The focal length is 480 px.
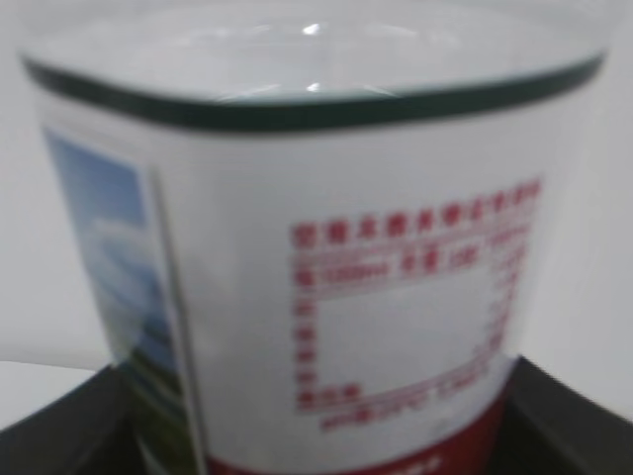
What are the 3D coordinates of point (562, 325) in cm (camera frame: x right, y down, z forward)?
(19.5, 8.4, 39.1)

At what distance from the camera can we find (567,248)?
364 millimetres

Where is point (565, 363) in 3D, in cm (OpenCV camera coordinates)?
(20.5, 12.0, 40.6)

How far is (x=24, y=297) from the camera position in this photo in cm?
41.5

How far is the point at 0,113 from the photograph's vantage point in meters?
0.342

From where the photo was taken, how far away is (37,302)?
0.416 metres

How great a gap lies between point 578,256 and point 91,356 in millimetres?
411

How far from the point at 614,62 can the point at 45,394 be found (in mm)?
470

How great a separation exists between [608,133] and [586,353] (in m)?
0.188

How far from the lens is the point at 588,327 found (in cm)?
39.0

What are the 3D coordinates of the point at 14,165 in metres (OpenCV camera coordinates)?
(-0.224, -0.039, 0.360)

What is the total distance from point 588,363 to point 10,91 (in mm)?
486

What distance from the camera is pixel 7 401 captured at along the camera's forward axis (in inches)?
14.91

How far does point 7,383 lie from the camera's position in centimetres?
39.6

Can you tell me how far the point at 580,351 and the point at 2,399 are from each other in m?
0.462

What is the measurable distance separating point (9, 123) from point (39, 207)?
6.6 cm

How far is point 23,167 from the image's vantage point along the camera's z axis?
361 mm

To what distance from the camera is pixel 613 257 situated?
14.30 inches
